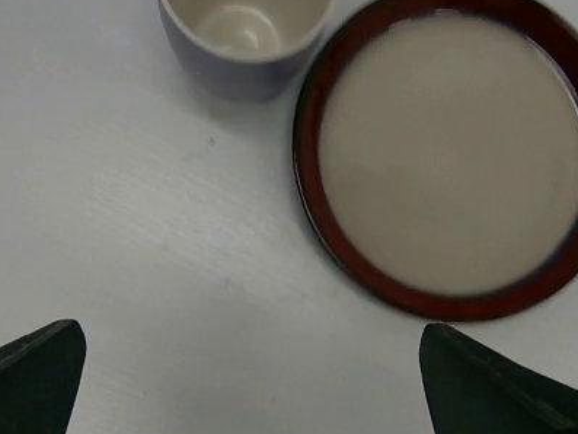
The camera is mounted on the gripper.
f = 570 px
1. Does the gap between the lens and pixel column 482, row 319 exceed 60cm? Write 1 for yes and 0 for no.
0
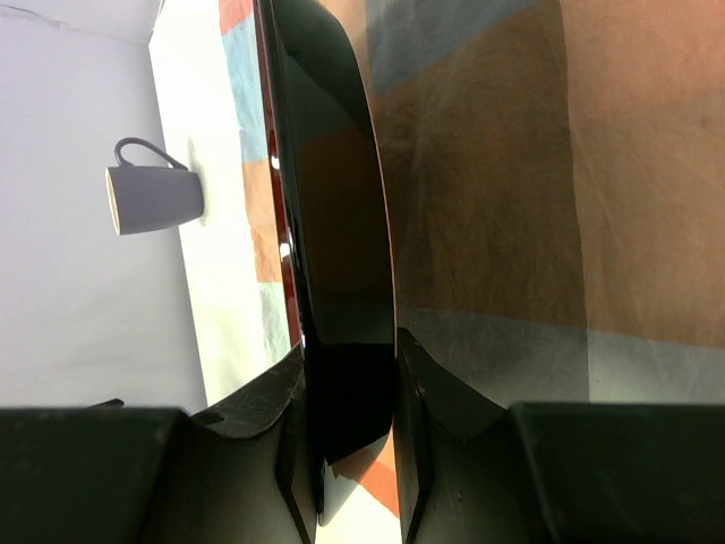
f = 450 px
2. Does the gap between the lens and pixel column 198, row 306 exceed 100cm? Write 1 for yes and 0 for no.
0
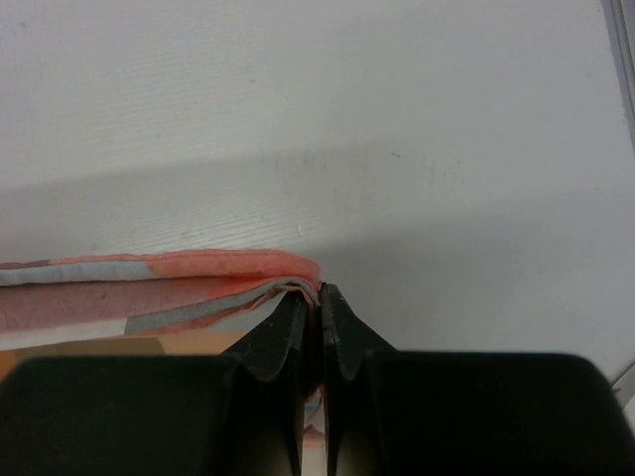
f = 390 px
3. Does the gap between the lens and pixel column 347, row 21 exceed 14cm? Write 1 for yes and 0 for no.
1
